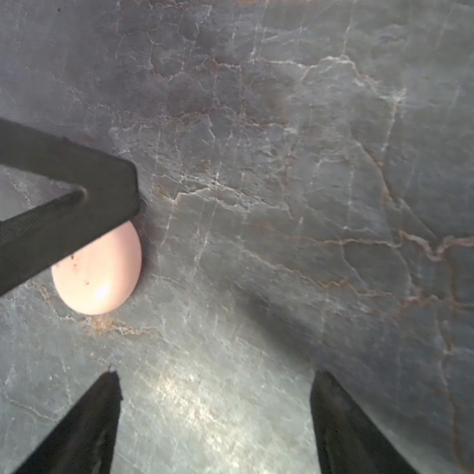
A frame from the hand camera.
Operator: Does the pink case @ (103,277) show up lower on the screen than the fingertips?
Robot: no
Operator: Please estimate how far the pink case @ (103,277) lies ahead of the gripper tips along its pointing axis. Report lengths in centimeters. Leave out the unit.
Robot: 5.0
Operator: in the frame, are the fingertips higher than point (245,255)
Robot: no
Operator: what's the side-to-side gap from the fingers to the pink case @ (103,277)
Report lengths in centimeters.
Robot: 4.8 left
